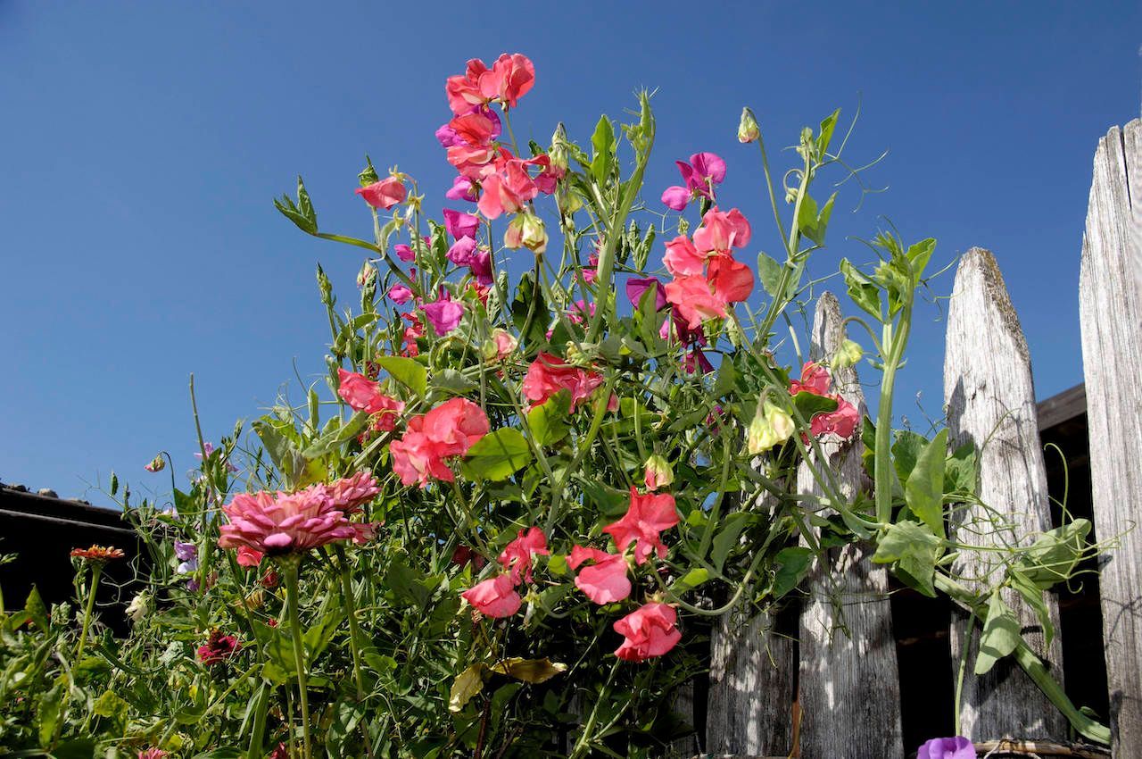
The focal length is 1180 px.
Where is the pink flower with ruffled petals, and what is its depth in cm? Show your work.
Position in the image: (644, 525)
Edges: (624, 550), (668, 493)
Size in the image = √((668 − 624)² + (550 − 493)²) = 72 px
True size ≈ 4.0 cm
Depth = focal length × true size / size in the image = 1180 × 4.0 / 72 = 65.6 cm
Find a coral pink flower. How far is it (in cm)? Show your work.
Position in the image: (437, 440)
Edges: (396, 473), (478, 407)
Size in the image = √((478 − 396)² + (473 − 407)²) = 105 px
True size ≈ 5.7 cm
Depth = focal length × true size / size in the image = 1180 × 5.7 / 105 = 64.1 cm
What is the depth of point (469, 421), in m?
0.650
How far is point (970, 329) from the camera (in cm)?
78.9
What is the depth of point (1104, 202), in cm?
72.9
